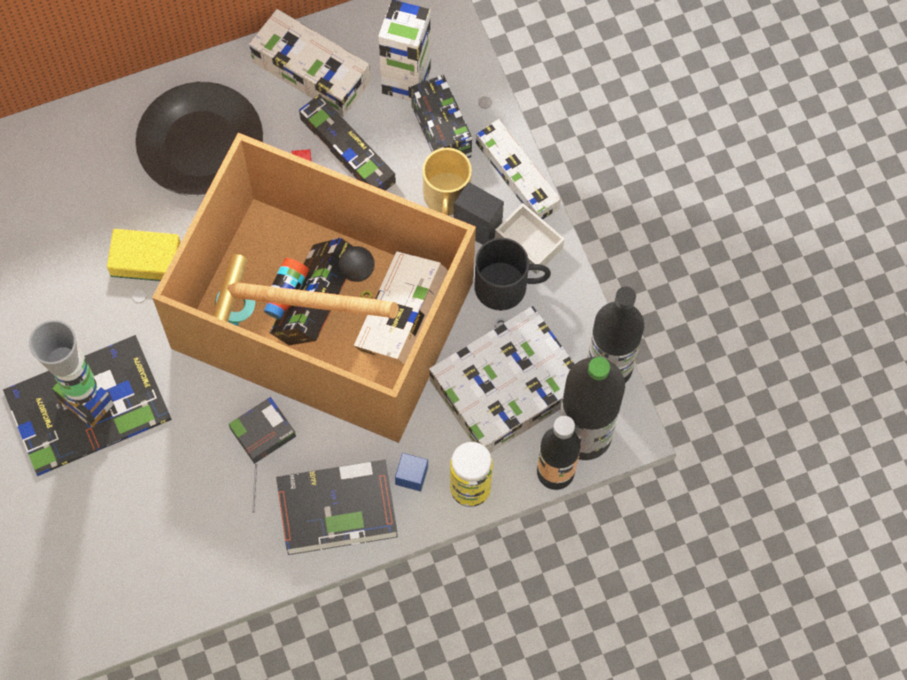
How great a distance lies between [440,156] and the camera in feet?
10.542

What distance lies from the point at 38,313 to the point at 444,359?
0.660 m

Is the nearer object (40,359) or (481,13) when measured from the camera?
(40,359)

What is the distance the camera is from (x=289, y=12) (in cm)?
335.2

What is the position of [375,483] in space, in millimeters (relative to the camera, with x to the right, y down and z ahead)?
(-121, 223, 3051)

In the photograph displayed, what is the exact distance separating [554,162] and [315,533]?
142.3 centimetres

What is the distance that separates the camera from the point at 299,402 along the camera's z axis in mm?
3134

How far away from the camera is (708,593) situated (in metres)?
3.871

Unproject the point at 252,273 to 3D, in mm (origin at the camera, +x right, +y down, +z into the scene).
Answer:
(-326, -109, 3209)

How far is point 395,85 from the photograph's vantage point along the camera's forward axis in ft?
10.783

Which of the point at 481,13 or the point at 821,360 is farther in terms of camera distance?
the point at 481,13

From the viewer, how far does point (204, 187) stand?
325.0cm

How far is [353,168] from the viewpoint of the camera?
324.3 cm

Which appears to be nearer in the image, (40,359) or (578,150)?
(40,359)

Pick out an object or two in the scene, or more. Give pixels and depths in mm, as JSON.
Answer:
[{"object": "mug", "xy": [504, 274], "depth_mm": 3210}, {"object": "box", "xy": [316, 280], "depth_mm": 3107}]

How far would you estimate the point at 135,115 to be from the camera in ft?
10.869

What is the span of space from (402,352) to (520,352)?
18.9cm

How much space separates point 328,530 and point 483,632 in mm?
898
